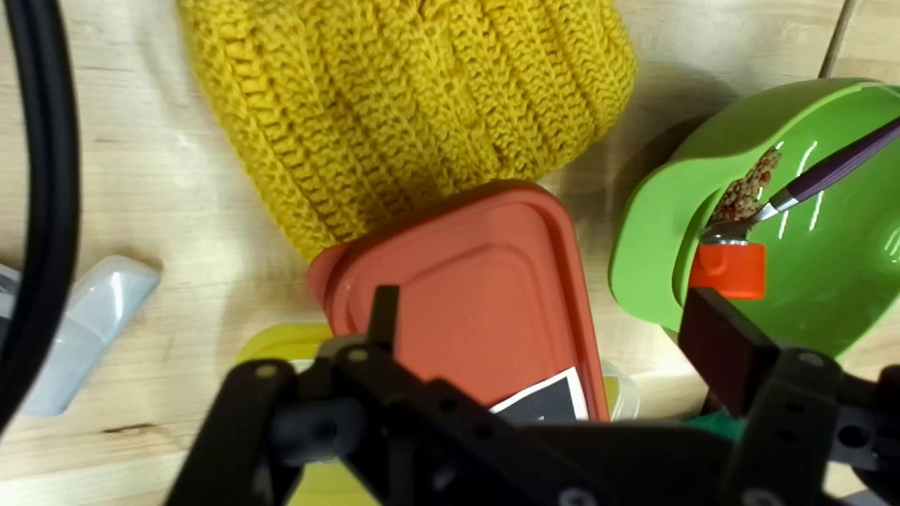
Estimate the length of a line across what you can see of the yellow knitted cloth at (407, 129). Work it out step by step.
Actual size ≈ 19.7 cm
Edge pixels: (226, 129), (607, 129)
Size in the image = 607 - 226 = 381 px
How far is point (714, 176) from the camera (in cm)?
24.2
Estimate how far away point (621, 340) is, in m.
0.393
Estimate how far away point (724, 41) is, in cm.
31.7
